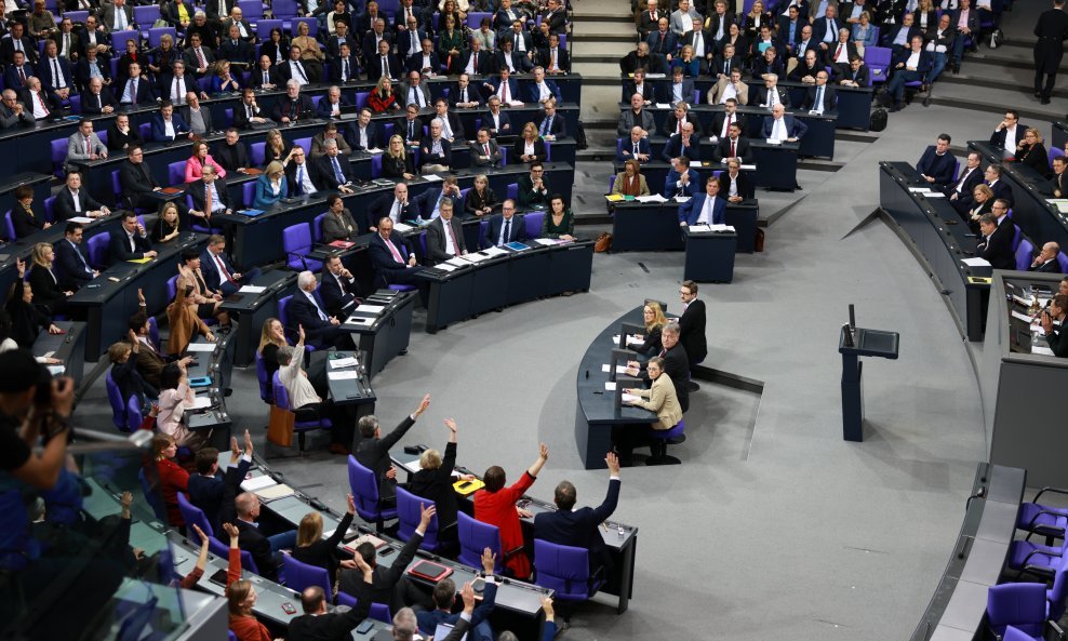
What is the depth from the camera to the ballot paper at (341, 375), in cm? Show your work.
Opposite edges: (327, 376), (358, 374)
Actual span parallel to the image plane ~ 30.7 cm
Span in the image = sqrt((358 - 327)**2 + (376 - 374)**2) = 31 px
Focal length ~ 1200 px
Distance = focal length * actual span / span in the image = 1200 * 30.7 / 31 = 1188.4 cm
